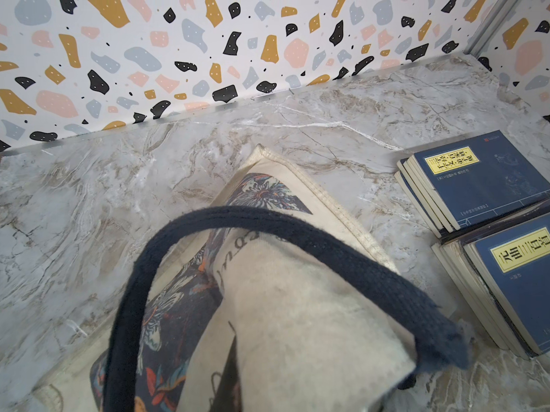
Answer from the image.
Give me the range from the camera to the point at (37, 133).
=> 17.4 inches
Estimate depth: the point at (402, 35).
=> 23.0 inches
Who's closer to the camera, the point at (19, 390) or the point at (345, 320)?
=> the point at (345, 320)
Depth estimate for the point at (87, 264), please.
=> 13.3 inches
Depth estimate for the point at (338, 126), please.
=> 20.1 inches
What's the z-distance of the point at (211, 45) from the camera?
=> 17.6 inches
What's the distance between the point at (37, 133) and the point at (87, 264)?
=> 12.5 inches
